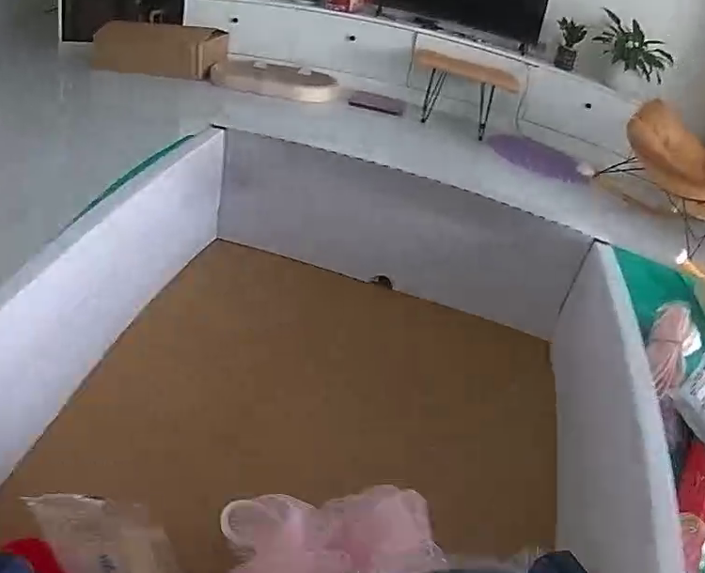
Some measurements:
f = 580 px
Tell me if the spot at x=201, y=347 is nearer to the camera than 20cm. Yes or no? no
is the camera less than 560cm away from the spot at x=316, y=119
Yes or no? yes
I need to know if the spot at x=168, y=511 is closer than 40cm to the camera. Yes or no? yes
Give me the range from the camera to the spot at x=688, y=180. 185.1cm
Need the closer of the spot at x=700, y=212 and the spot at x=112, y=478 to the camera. the spot at x=112, y=478
